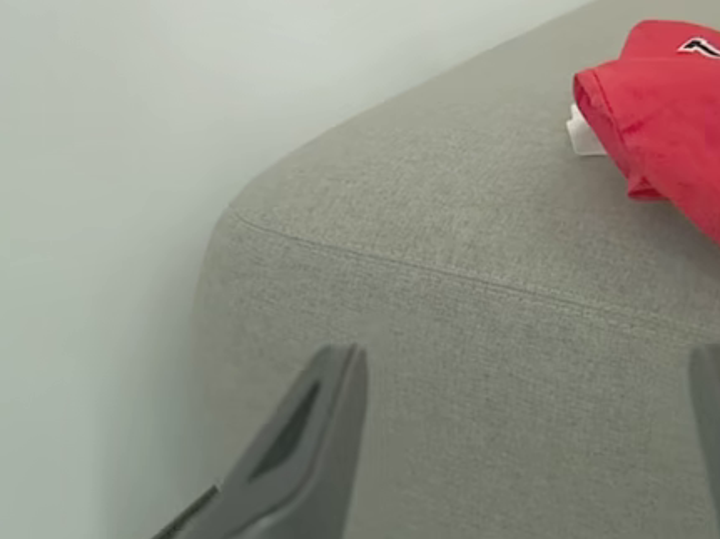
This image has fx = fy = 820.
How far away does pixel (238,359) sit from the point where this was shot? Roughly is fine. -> 51 centimetres.
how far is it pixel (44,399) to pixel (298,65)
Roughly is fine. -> 30 centimetres.
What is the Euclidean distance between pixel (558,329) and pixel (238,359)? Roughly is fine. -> 21 centimetres.
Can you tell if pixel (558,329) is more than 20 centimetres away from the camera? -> Yes.
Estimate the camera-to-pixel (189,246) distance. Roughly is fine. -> 62 centimetres.
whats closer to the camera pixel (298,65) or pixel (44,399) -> Pixel (44,399).
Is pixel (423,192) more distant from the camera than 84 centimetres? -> No.
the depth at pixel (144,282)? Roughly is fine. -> 60 centimetres.
